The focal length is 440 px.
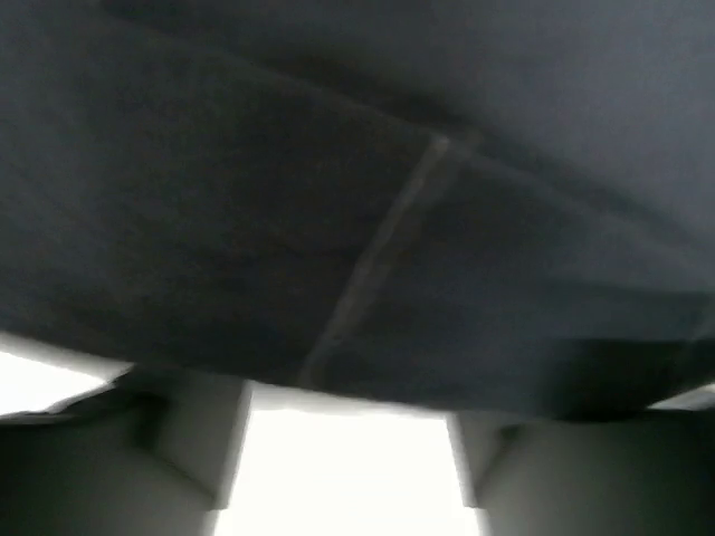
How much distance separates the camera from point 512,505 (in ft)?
0.191

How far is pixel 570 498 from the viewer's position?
4.1 centimetres

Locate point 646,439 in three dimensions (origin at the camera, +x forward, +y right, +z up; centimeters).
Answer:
(3.2, 2.1, -1.2)

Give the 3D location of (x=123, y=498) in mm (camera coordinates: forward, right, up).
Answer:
(56, -31, -29)

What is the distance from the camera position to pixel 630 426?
32mm

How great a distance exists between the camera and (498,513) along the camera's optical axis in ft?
0.205

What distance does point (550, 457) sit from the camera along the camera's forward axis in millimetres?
44

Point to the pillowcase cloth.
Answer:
(369, 201)

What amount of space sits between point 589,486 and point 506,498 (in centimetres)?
2.5

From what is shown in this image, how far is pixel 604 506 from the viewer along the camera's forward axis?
0.115 ft

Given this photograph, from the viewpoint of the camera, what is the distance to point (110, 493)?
5.3cm

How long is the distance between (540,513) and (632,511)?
18 millimetres

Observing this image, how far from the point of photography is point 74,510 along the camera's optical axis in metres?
0.047
